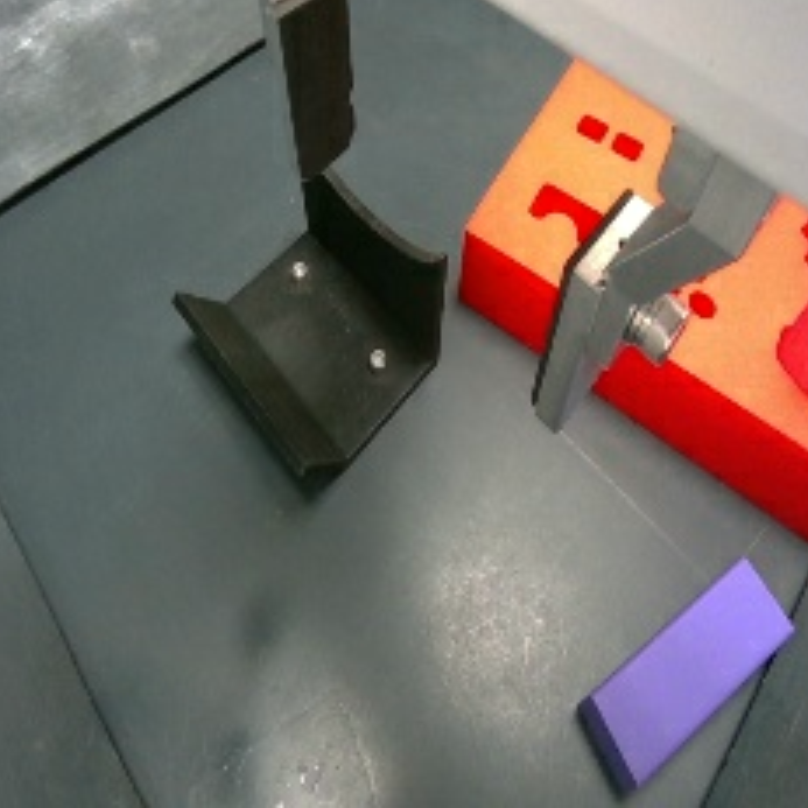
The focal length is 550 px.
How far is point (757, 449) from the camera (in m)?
0.284
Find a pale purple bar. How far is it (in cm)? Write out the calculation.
Location: (655, 701)
Edge pixels: (602, 752), (771, 600)
Size in the image = sqrt((771 - 602)^2 + (752 - 600)^2) = 227 px
Physical size ≈ 10.1 cm
Depth = focal length * physical size / size in the image = 550 * 10.1 / 227 = 24.5 cm
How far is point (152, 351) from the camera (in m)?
0.345
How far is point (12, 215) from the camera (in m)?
0.395
